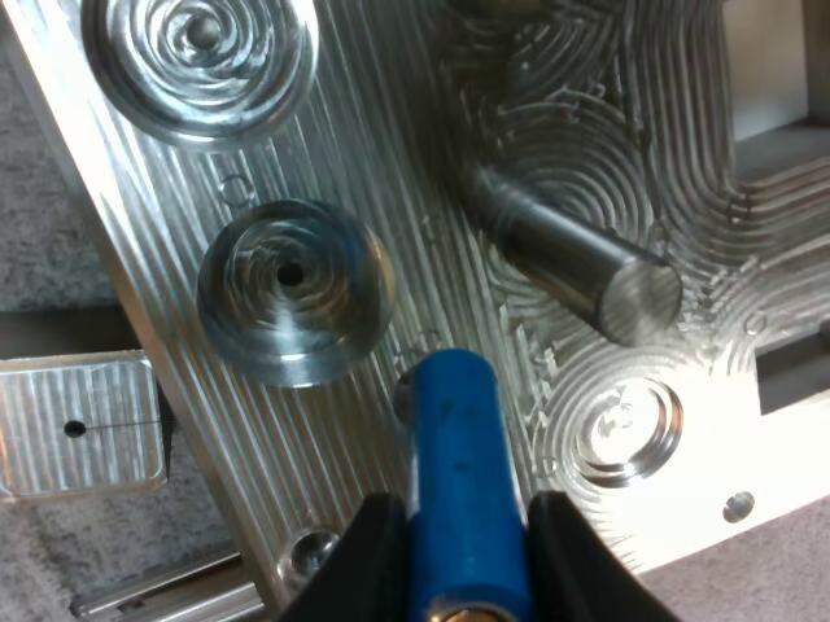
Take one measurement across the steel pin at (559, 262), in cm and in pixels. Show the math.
True size: about 1.6 cm
Endpoints: (545, 290), (584, 219)
Apparent size = sqrt((584 - 545)^2 + (290 - 219)^2) = 81 px
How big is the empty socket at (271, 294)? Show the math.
True size: about 4.0 cm
Endpoints: (197, 294), (393, 294)
Apparent size = 393 - 197 = 196 px
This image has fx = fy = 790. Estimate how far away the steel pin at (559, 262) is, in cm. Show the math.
Distance from the camera = focal length * true size / apparent size = 790 * 1.6 / 81 = 15.6 cm
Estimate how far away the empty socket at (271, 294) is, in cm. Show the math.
Distance from the camera = focal length * true size / apparent size = 790 * 4.0 / 196 = 16.1 cm
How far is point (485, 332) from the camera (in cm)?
17.9
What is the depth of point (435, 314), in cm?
17.4
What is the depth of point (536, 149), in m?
0.167
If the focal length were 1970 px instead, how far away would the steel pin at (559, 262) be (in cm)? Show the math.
Distance from the camera = focal length * true size / apparent size = 1970 * 1.6 / 81 = 38.9 cm
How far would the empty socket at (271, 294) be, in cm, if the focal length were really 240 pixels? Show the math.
Distance from the camera = focal length * true size / apparent size = 240 * 4.0 / 196 = 4.9 cm
